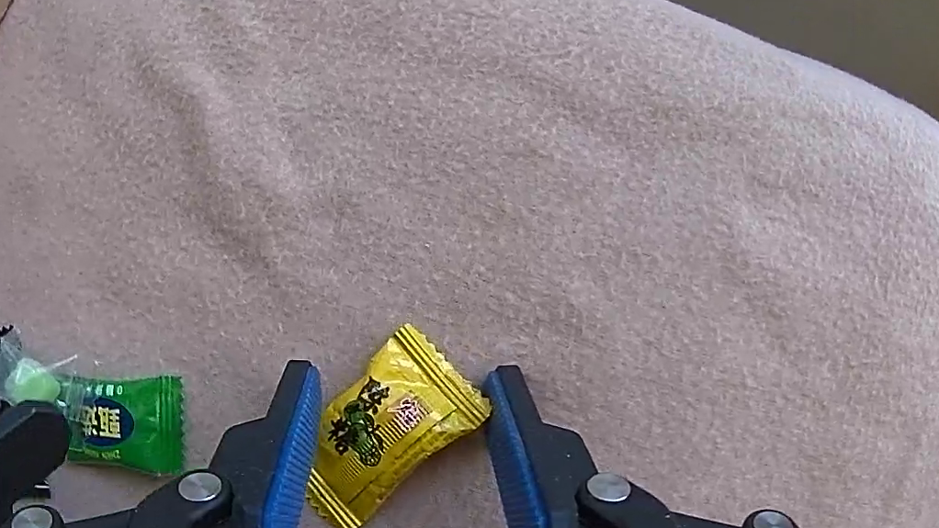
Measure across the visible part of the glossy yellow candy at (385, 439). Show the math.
Physical size ≈ 2.4 cm
Edge pixels: (338, 392), (415, 469)
Size in the image = √((415 - 338)² + (469 - 392)²) = 109 px
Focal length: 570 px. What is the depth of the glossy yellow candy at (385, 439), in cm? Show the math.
Distance from the camera = focal length · physical size / size in the image = 570 · 2.4 / 109 = 12.6 cm
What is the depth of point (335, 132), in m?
0.143
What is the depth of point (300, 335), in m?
0.132
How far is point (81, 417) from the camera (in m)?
0.127
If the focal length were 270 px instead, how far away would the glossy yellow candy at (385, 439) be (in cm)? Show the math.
Distance from the camera = focal length · physical size / size in the image = 270 · 2.4 / 109 = 5.9 cm
